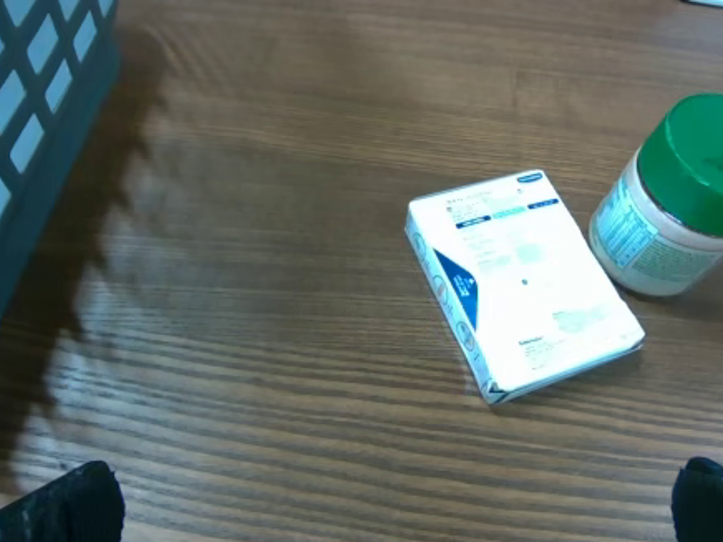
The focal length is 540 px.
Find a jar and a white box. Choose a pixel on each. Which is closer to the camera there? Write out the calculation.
Jar: pixel (718, 173), depth ≈ 22.6 cm
White box: pixel (541, 320), depth ≈ 25.3 cm
Comparison: 22.6 < 25.3
Answer: jar
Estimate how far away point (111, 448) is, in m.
0.229
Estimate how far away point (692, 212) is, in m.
0.232
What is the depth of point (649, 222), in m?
0.248
